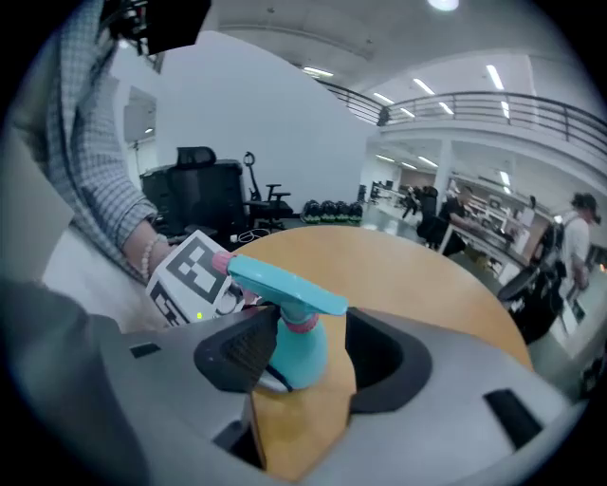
Q1. Is the camera more than 0.63 m away from the spot at (384, 303)?
A1. no

Q2. Give the depth of the spot at (250, 230) relative to the camera. Report lengths in m. Number only.
A2. 1.29

Q3. please estimate depth for the black office chair at (204, 195)
Report lengths in m. Number only. If it isn't there, say 'None'.
A3. 1.17

